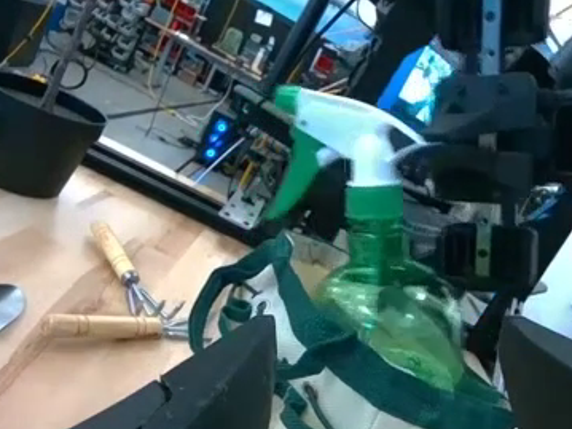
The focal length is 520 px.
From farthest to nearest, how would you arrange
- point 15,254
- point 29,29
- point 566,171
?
point 29,29 > point 15,254 > point 566,171

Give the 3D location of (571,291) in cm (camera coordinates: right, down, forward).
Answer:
(200.5, 53.4, 339.6)

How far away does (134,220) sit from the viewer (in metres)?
0.596

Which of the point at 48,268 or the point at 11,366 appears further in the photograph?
the point at 48,268

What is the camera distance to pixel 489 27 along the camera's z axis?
29.0cm

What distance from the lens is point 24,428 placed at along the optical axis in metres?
0.287

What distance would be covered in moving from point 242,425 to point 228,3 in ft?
14.690

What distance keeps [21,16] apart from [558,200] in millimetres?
3718

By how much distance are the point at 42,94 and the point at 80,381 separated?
37.2cm

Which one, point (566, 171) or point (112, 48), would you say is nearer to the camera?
point (566, 171)

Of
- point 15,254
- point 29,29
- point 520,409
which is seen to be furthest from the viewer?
point 29,29

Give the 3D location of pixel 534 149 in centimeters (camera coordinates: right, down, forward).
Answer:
(13.9, -3.7, 27.8)

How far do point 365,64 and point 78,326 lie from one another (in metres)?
0.453

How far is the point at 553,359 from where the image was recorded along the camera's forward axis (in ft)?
0.257

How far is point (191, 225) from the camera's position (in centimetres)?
66.0

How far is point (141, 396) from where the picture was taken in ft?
0.230

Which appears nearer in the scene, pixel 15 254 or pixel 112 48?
pixel 15 254

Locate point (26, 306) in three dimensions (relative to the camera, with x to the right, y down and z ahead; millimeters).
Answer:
(-185, 67, 388)

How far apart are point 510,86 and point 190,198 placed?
1.640 ft

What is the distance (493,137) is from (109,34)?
4590mm

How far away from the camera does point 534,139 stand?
10.91 inches

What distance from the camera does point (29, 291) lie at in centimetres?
40.6

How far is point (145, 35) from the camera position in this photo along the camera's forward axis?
439.9cm
